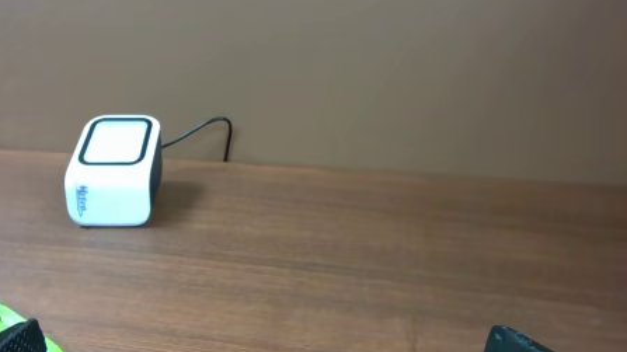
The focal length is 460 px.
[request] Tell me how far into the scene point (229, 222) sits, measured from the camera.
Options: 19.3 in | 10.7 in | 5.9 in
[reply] 19.3 in
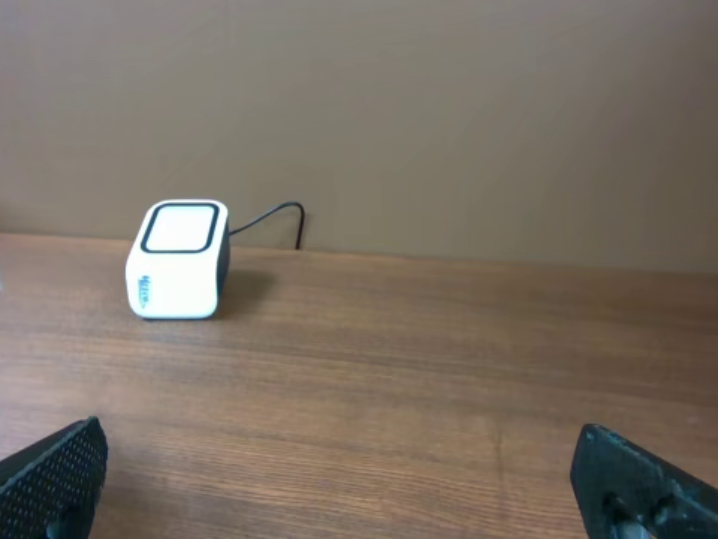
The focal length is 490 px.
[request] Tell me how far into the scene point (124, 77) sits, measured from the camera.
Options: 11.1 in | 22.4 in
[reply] 22.4 in
